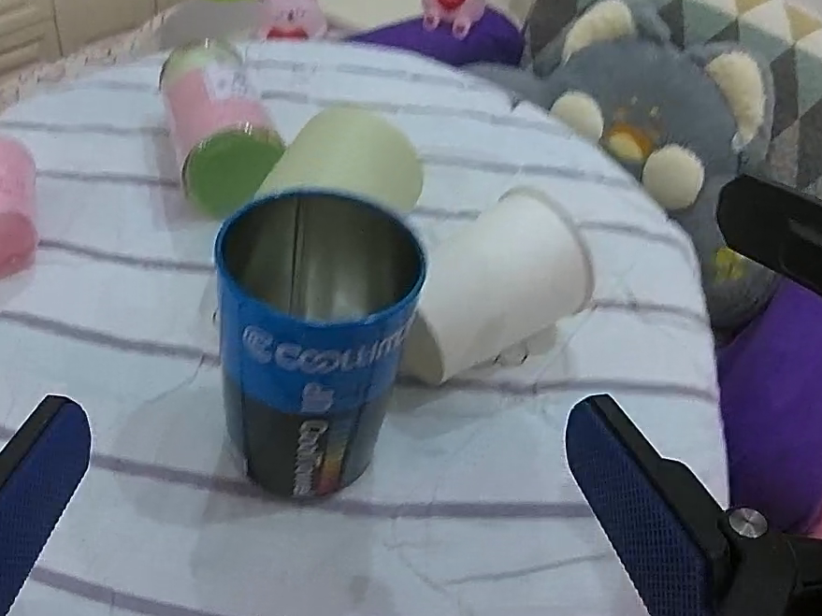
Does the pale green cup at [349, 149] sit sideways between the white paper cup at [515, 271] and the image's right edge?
No
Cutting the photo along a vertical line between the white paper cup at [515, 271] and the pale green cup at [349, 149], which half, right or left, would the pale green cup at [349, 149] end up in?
Left
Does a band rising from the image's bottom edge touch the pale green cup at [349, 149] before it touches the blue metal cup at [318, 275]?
No
